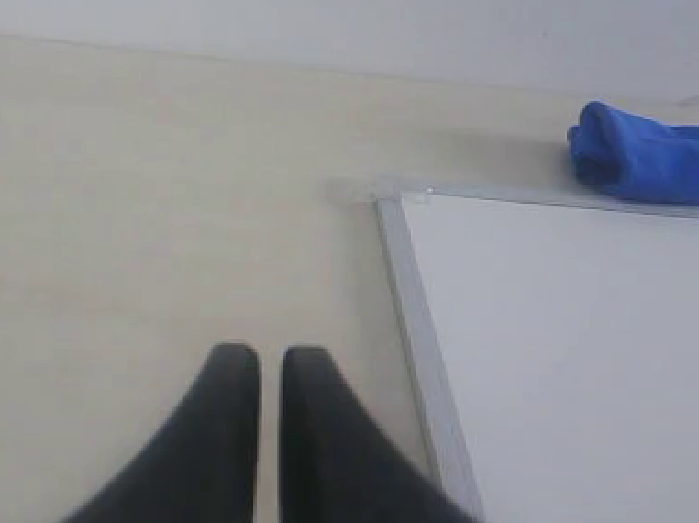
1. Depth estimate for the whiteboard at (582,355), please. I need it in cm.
43.4
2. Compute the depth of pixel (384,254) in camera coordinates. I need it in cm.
48.2
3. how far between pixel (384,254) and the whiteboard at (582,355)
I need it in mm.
112
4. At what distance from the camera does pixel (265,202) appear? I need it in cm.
50.8
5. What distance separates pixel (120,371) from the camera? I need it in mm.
386
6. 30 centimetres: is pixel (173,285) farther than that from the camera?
yes
